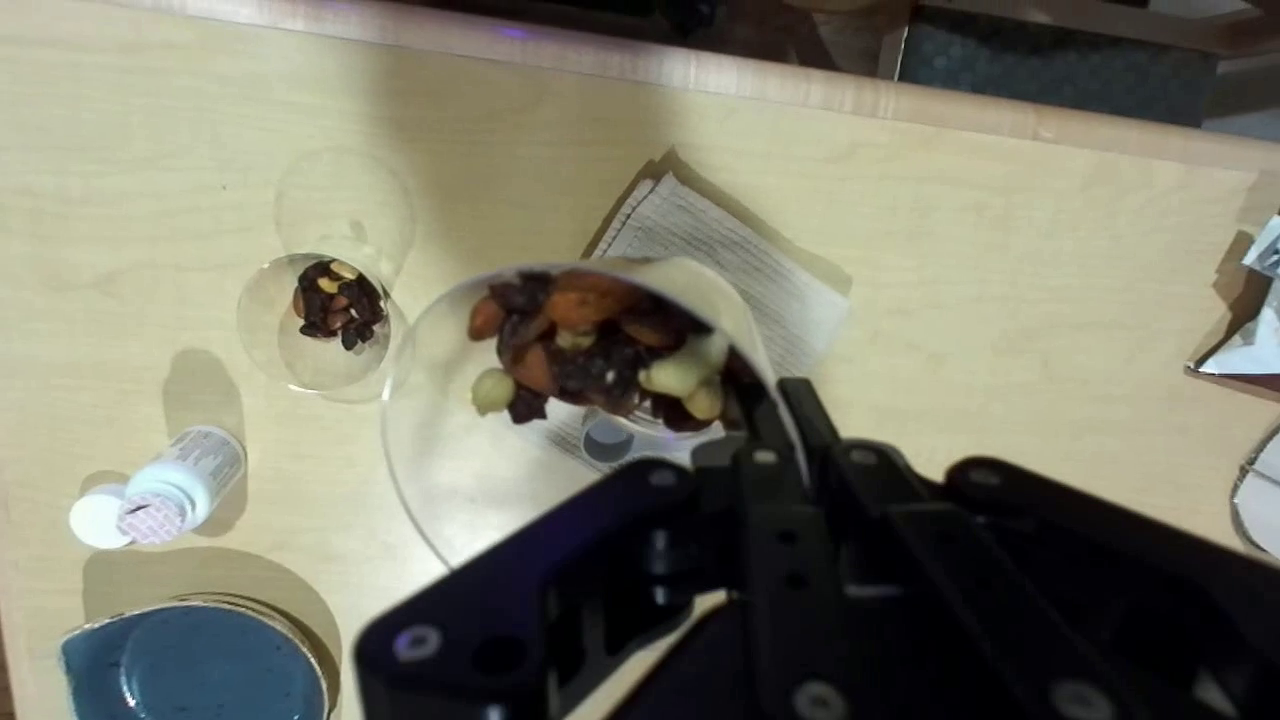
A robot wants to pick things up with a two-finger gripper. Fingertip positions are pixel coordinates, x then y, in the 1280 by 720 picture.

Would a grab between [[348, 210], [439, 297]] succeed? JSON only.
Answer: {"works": false, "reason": "misses"}

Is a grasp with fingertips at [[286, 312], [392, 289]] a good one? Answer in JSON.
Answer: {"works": true}

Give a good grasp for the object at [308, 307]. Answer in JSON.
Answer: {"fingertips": [[297, 255], [385, 343]]}

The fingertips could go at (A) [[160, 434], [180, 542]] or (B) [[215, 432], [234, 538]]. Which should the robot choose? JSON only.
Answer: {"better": "A", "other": "slips"}

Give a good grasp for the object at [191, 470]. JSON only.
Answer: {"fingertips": [[130, 454], [223, 522]]}

